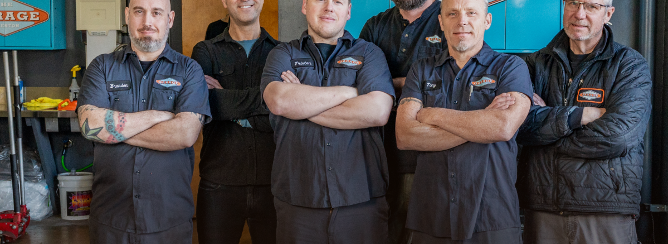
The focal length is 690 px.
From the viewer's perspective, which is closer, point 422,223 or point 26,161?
point 422,223

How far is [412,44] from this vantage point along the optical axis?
2.83 meters

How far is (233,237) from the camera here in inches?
115

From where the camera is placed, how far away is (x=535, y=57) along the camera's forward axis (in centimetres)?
277

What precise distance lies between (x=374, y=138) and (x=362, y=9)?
7.49ft

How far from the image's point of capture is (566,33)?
265 centimetres

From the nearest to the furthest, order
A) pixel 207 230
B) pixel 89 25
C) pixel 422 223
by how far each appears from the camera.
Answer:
pixel 422 223, pixel 207 230, pixel 89 25

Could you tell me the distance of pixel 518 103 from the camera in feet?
7.67

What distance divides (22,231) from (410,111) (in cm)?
394

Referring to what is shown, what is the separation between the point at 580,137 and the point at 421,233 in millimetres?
668

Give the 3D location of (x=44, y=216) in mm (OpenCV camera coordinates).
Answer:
(-2424, 795, 5942)

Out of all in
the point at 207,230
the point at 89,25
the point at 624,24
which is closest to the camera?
the point at 207,230

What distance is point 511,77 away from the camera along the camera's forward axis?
241 cm

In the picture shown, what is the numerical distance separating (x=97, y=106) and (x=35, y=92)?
409cm

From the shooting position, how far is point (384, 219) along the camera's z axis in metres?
2.59

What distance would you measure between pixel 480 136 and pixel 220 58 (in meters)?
1.22

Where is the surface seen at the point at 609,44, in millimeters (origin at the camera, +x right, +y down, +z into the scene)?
(1032, -290, 2548)

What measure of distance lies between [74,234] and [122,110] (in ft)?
10.1

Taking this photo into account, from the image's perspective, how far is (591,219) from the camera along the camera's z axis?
8.24 ft

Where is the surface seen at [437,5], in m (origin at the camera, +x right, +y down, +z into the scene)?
(0.44, -0.49, 2.92)

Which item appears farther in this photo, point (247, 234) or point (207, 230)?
point (247, 234)

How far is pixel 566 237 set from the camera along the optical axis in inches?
101

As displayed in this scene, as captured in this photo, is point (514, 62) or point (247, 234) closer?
point (514, 62)
